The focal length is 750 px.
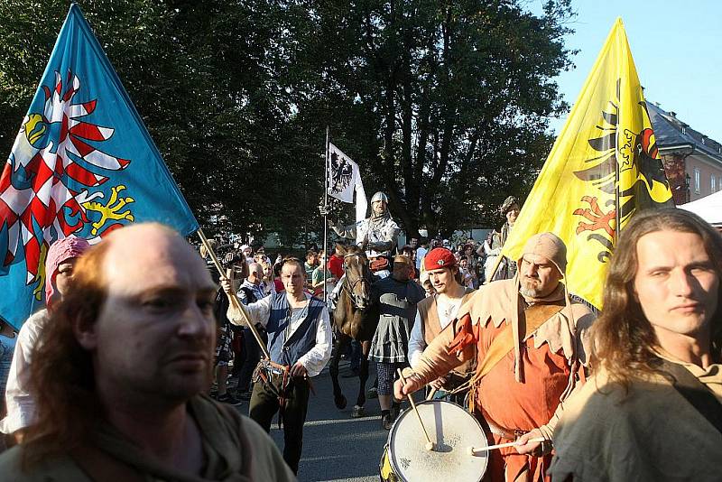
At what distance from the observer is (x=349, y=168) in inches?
546

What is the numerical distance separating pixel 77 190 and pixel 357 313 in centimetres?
530

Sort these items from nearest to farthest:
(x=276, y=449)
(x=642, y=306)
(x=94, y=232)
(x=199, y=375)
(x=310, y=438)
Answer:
(x=199, y=375) < (x=276, y=449) < (x=642, y=306) < (x=94, y=232) < (x=310, y=438)

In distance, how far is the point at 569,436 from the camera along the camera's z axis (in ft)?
7.50

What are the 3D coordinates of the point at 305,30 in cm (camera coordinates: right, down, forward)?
(-166, -629, 2230)

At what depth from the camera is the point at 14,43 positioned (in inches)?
576

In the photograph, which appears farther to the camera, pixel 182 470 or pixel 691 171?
pixel 691 171

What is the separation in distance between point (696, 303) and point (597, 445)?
0.50 m

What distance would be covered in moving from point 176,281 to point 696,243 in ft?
5.18

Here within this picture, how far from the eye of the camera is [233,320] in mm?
5926

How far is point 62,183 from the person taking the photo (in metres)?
4.63

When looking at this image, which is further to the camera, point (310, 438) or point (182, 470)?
point (310, 438)

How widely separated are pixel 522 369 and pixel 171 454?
2.51m

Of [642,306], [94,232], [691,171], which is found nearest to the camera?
[642,306]

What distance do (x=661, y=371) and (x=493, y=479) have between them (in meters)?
2.03

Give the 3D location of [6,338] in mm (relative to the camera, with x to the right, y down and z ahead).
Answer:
(-2111, 584, 4449)

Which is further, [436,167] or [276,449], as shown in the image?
[436,167]

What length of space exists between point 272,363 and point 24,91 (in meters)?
11.3

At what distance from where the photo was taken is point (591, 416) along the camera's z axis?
224cm

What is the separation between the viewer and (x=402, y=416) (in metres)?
4.23

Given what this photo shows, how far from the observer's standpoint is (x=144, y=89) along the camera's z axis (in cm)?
1719

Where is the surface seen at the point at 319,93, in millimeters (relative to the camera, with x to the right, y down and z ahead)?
(-1455, -5115, 25875)

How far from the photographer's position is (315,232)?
2439 cm
